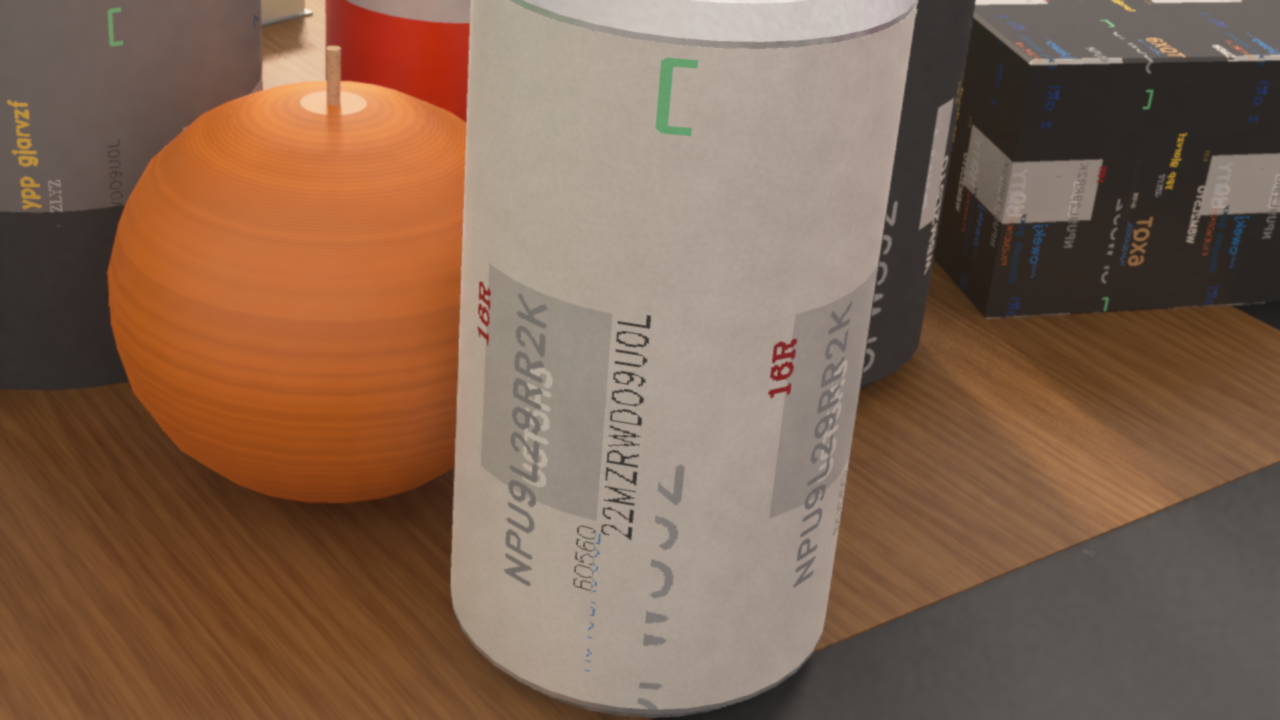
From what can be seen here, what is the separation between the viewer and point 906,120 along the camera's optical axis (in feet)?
1.25

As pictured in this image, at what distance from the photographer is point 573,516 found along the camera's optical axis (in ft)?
0.97

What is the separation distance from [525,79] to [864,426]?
160mm

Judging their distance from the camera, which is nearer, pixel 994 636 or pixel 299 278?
pixel 299 278

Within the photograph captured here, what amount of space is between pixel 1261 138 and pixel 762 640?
210 mm

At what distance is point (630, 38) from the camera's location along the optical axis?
0.26m

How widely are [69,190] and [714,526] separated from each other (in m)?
0.16

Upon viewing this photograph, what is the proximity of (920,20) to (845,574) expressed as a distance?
108 millimetres

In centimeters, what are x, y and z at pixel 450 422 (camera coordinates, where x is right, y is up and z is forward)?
(-3.3, -1.1, 33.8)

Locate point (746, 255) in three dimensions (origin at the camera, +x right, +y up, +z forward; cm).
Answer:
(1.5, 1.5, 27.3)

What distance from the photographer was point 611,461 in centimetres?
28.9

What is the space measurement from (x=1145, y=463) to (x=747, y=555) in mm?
135

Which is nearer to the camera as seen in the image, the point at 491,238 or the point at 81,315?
the point at 491,238

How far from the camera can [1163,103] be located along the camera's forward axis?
437 mm

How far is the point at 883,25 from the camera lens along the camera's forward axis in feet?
0.88

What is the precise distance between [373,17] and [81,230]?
0.08 m

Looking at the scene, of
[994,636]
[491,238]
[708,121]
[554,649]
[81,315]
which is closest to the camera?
[708,121]

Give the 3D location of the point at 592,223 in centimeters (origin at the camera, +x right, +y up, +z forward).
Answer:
(-0.7, 1.9, 27.2)

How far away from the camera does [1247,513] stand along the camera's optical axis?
388mm

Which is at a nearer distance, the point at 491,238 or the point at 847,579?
the point at 491,238

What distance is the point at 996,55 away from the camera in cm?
44.0

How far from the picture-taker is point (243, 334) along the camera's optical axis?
1.056ft

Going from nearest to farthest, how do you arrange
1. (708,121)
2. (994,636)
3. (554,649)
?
1. (708,121)
2. (554,649)
3. (994,636)
